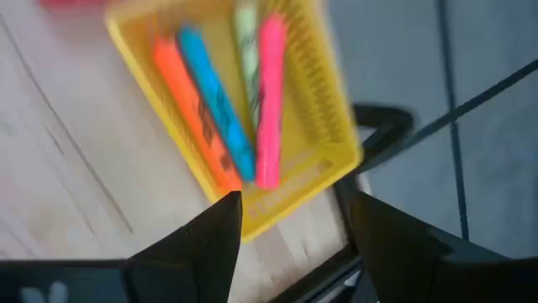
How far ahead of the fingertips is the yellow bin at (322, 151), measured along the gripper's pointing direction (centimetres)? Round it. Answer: about 12 centimetres
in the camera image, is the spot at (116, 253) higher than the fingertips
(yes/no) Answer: no
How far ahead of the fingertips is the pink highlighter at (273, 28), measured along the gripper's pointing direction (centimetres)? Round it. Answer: about 11 centimetres
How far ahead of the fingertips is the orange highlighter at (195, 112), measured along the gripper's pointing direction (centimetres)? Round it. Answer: about 9 centimetres
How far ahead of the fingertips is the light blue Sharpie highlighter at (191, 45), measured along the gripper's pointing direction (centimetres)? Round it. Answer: about 10 centimetres
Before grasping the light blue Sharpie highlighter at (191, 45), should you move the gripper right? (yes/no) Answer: no
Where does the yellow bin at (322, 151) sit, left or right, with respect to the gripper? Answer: right
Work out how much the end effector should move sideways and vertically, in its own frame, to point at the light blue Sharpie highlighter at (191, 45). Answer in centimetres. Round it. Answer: left by 6 centimetres and up by 6 centimetres
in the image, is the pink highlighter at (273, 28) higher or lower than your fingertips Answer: higher
